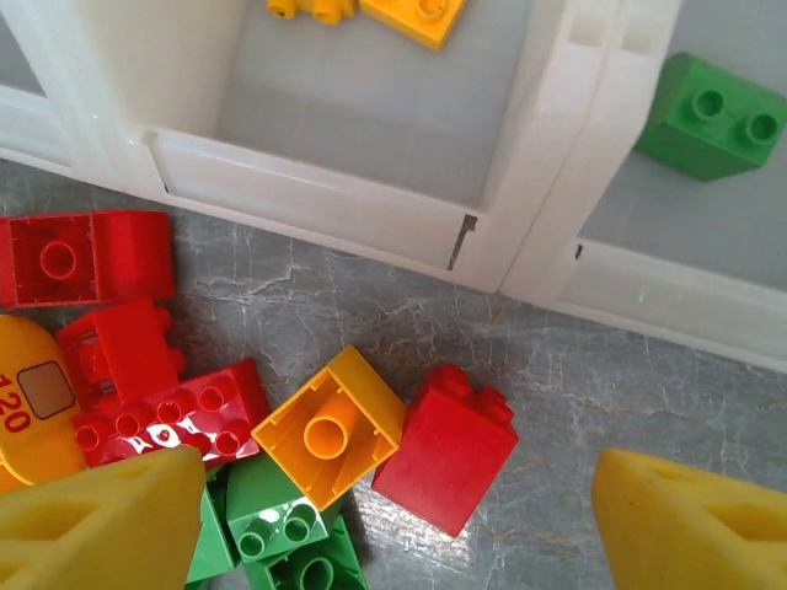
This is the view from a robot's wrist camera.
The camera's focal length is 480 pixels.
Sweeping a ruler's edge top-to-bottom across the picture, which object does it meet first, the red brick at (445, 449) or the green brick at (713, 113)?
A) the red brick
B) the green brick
B
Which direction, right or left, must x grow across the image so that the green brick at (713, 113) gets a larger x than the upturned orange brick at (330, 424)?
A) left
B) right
B
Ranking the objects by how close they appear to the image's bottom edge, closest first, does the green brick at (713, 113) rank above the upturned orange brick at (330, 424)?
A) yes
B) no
B
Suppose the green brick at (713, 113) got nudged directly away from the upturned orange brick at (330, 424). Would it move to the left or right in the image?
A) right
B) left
A
